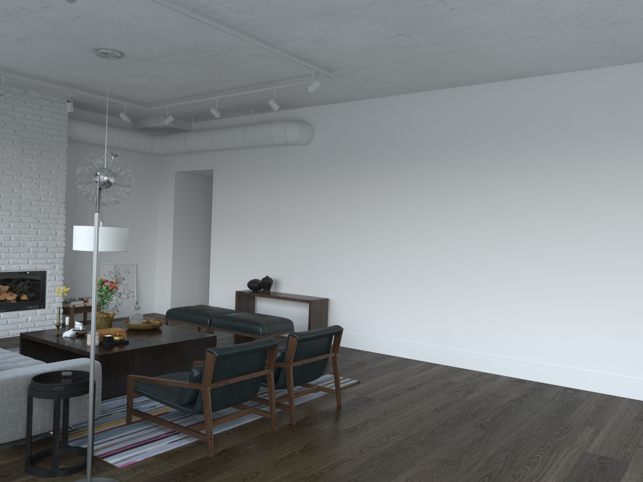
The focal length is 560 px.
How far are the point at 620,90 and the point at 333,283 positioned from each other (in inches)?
157

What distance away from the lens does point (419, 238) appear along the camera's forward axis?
6690 millimetres

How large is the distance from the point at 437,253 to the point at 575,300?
1579 mm

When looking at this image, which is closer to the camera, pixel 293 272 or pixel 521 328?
pixel 521 328

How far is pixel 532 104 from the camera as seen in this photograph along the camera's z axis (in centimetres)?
593

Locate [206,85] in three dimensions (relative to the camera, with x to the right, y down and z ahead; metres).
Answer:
(-1.40, -1.89, 6.74)

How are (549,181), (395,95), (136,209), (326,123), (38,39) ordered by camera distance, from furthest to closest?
1. (136,209)
2. (326,123)
3. (395,95)
4. (549,181)
5. (38,39)

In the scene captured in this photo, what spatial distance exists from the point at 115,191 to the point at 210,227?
13.8 ft

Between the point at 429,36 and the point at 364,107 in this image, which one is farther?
the point at 364,107

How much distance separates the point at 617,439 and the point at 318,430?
2.25m

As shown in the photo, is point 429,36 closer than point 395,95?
Yes

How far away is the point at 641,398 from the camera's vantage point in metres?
5.28

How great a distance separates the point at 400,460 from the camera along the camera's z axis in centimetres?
365

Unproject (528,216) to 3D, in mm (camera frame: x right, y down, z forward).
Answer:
(2206, -264, 5938)

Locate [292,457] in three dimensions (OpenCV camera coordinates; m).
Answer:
(-0.19, 1.42, 3.65)

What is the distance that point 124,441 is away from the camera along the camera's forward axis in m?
3.78

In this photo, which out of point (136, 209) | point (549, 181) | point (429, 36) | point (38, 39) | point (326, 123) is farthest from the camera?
point (136, 209)

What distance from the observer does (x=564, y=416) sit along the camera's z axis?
15.5ft

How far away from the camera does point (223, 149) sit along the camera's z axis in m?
8.71

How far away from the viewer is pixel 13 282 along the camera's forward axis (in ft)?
23.6

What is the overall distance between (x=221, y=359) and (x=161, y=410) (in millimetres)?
1177

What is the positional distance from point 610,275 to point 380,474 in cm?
338

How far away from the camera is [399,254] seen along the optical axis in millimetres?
6854
